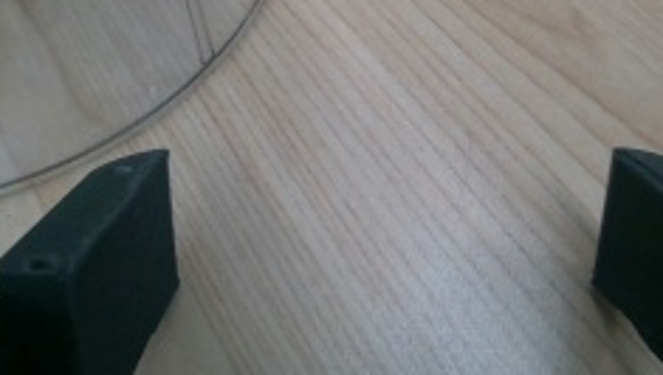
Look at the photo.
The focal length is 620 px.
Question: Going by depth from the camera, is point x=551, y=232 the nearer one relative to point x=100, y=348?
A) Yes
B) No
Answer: B) No

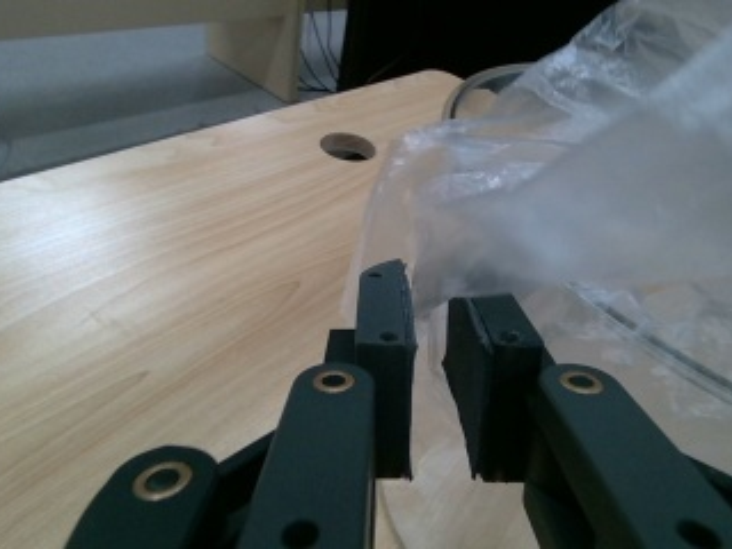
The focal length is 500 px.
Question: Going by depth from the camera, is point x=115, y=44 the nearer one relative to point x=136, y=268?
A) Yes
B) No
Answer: B) No

